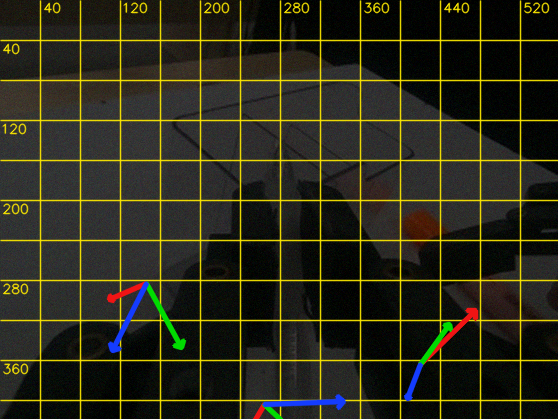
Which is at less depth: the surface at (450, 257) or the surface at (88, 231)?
surface at (450, 257)

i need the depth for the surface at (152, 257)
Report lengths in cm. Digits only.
22.4

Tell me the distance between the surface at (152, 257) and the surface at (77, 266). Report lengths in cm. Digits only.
4.2

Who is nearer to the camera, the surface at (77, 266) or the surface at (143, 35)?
surface at (77, 266)

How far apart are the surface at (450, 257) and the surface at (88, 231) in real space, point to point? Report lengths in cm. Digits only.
20.0

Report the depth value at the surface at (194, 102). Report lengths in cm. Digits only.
38.2

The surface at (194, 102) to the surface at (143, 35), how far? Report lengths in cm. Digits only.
218.5

